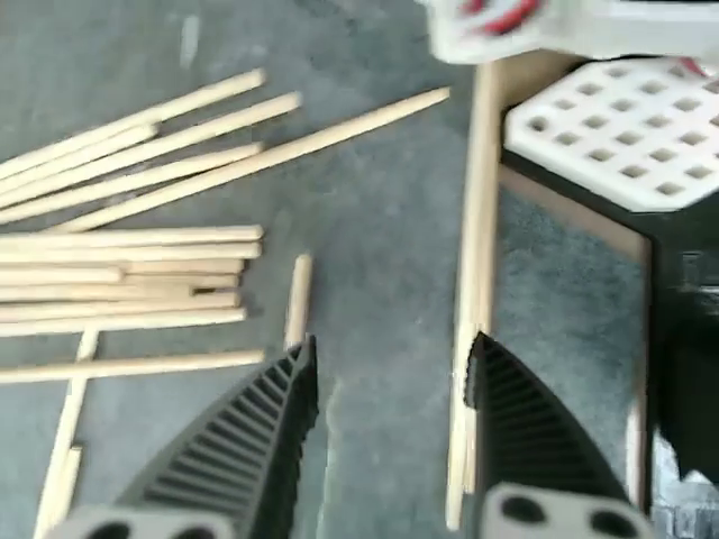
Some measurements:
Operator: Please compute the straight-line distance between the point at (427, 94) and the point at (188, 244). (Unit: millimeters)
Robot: 103 mm
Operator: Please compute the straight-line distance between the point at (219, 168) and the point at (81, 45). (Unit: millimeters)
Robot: 79 mm
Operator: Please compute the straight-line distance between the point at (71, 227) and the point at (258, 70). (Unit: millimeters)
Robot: 98 mm
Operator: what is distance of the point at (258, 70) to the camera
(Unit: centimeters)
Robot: 18.8 cm
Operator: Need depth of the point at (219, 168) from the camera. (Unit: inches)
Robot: 7.5 in
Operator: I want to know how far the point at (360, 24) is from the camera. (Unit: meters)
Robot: 0.179 m
